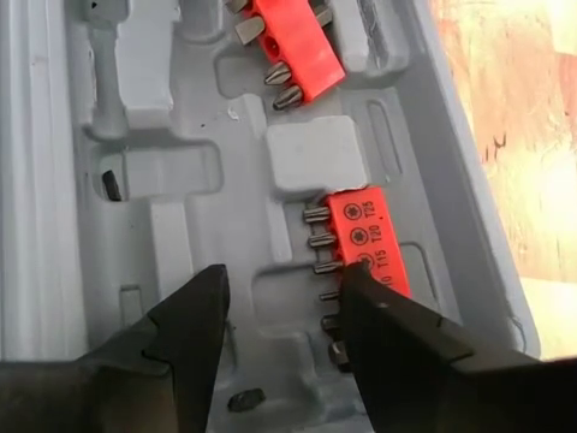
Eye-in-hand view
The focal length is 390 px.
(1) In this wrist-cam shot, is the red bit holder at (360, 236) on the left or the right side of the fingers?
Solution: right
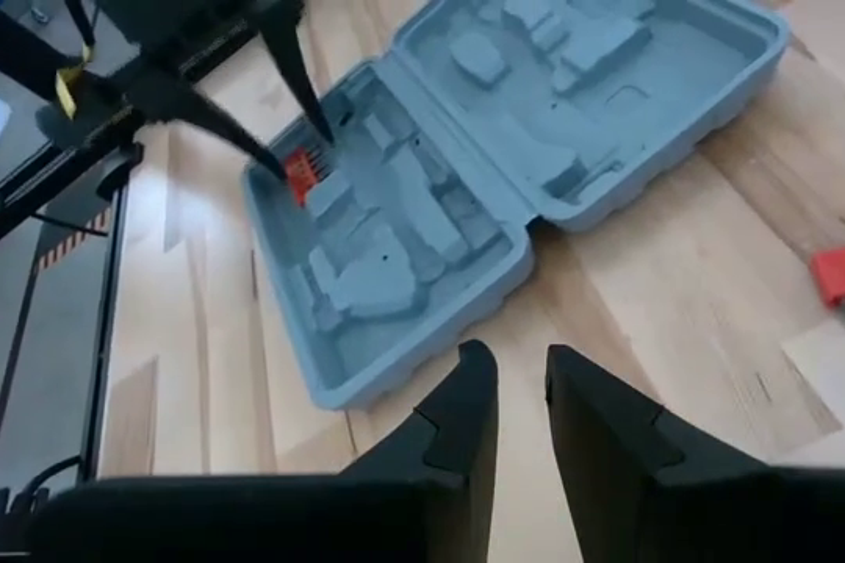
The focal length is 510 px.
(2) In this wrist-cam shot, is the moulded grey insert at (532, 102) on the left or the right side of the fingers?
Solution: right
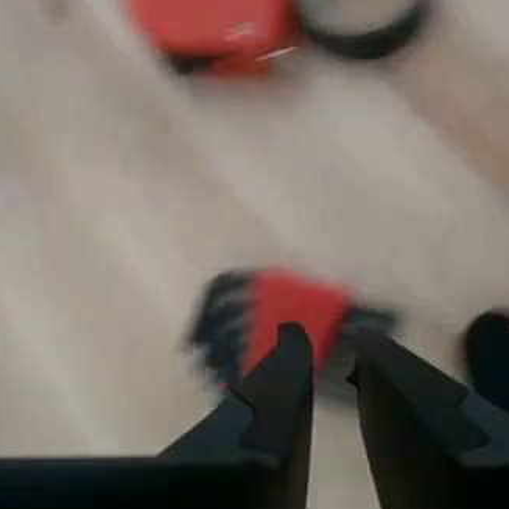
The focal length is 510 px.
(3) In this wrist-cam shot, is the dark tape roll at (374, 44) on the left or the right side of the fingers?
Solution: right
